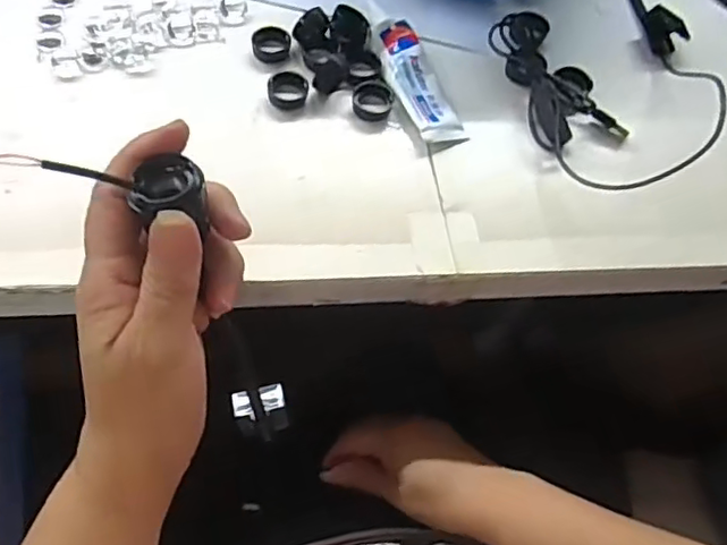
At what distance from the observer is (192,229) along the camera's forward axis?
235 millimetres

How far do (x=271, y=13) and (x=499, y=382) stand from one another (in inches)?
32.51

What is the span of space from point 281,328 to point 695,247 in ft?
1.10

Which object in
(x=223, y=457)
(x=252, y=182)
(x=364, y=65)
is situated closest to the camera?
(x=252, y=182)

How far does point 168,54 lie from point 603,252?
1.095ft

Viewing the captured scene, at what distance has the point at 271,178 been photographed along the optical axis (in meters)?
0.46

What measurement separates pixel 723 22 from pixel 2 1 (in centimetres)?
56.2

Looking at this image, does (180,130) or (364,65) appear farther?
(364,65)

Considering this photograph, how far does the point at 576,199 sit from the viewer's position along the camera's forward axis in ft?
1.56

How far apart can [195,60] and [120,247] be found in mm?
284

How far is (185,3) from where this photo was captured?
503mm

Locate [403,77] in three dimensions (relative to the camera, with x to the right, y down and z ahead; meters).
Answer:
(0.025, -0.140, 0.492)

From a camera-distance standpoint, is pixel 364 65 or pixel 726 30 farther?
pixel 726 30

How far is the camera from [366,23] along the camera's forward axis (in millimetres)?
510

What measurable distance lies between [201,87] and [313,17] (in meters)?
0.10

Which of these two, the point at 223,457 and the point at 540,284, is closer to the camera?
the point at 540,284

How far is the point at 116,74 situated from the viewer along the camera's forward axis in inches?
18.49

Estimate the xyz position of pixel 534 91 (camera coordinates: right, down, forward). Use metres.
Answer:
(0.116, -0.129, 0.497)

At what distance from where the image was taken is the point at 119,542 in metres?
0.25

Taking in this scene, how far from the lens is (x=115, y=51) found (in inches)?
18.55

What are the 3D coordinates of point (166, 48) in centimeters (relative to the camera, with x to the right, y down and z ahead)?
(-14.8, -16.6, 48.5)

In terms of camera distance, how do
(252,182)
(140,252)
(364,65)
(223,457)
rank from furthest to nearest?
(223,457)
(364,65)
(252,182)
(140,252)

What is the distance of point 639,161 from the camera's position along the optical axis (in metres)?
0.50
